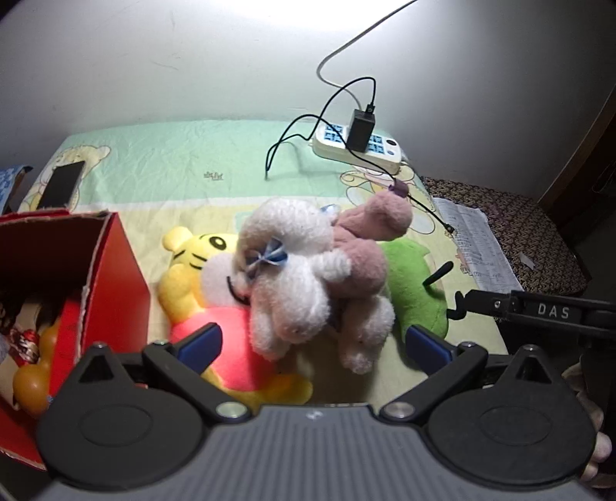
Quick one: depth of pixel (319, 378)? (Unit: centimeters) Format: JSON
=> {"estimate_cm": 26.7}
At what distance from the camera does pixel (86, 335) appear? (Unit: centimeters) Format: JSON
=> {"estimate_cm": 12.2}
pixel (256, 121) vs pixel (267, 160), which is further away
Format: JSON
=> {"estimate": "pixel (256, 121)"}
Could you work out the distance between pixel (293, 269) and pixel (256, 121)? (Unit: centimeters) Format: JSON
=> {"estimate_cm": 46.9}
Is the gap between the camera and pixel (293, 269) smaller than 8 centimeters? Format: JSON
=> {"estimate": false}
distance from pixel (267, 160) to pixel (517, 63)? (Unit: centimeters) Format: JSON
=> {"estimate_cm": 70.9}
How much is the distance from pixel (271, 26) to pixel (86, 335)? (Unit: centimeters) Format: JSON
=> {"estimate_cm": 54.1}
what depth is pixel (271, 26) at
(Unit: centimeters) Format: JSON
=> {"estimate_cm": 39.2}
